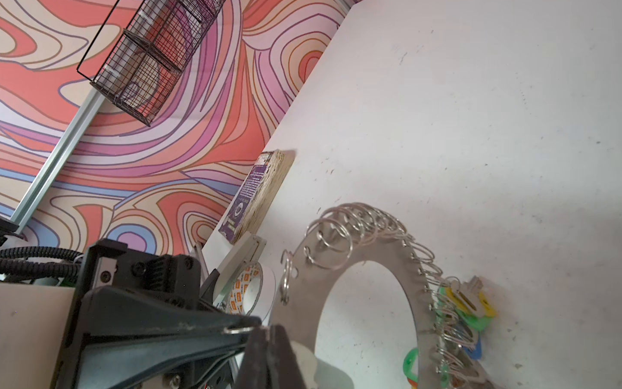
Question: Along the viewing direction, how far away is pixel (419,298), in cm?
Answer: 20.1 cm

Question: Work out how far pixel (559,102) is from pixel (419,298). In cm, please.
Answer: 21.9 cm

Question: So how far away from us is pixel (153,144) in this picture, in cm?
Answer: 63.0 cm

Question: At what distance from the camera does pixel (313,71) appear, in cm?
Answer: 78.4 cm

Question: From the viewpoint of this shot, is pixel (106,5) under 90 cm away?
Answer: yes

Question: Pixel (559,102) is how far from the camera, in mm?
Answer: 288 mm

